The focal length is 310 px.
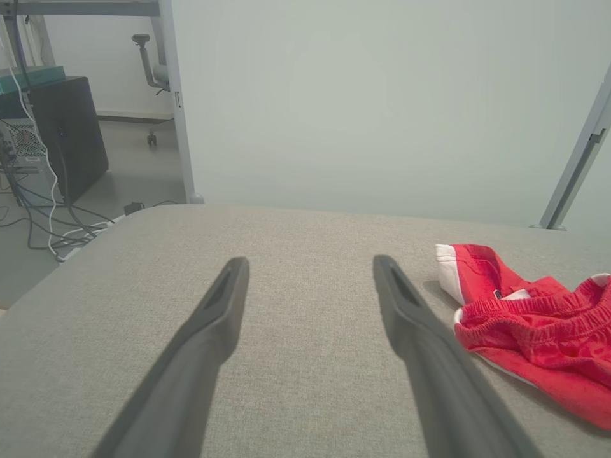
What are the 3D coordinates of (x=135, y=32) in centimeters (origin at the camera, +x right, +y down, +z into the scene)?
(-128.8, -149.7, 242.5)

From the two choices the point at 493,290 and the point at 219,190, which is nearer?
the point at 493,290

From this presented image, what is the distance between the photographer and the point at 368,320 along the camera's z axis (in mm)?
305

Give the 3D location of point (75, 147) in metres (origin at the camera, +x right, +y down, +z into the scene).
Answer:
(-1.019, -0.359, 1.406)

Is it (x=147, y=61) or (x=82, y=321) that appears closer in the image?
(x=82, y=321)

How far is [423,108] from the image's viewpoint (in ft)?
2.393

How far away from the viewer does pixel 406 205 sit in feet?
2.795

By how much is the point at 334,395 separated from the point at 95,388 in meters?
0.192

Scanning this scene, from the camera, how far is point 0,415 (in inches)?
8.91

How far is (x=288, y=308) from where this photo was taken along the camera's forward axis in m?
0.319

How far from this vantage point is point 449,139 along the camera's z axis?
2.483 ft

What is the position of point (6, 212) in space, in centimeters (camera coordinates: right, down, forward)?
(-123.1, -6.8, 128.2)

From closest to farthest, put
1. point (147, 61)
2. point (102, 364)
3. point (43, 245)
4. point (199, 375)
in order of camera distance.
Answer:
point (199, 375) < point (102, 364) < point (43, 245) < point (147, 61)

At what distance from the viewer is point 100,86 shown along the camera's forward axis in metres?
2.635

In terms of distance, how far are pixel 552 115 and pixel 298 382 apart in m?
0.832

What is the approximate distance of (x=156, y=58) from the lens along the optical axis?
2.124 metres

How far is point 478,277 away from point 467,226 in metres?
0.219

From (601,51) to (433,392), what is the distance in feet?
3.057

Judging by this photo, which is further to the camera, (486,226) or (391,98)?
(391,98)

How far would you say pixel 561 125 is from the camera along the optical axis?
2.336 ft

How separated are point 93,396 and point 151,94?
2.930 m

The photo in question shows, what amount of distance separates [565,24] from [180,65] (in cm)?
83.5

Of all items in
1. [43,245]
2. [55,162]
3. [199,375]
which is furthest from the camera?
[55,162]
